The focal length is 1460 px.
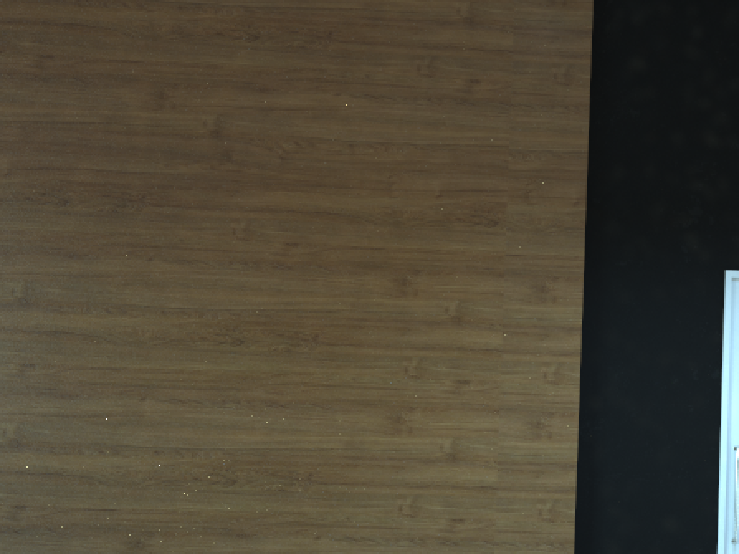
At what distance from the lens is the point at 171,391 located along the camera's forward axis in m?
7.59

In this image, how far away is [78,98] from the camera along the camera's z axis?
7707 millimetres

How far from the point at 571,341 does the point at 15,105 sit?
3111mm

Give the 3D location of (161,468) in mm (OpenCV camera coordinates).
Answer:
(-1053, 977, 7560)

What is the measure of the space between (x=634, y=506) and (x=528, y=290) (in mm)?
1284

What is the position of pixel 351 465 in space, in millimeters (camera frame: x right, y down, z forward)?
(-90, 972, 7570)

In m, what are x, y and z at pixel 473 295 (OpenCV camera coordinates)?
(0.55, 0.10, 7.65)

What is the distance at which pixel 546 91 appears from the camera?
25.4ft

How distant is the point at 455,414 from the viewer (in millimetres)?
7598

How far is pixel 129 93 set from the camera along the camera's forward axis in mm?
7713

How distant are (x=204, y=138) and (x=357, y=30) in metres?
0.98

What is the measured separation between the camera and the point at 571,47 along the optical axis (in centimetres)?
776

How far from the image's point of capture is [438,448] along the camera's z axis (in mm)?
7584

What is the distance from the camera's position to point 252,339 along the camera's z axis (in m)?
7.62

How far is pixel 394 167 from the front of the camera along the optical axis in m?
7.70

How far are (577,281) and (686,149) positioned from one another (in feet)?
3.16

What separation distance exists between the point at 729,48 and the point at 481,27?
1.37 meters

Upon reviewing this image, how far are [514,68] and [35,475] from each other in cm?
324
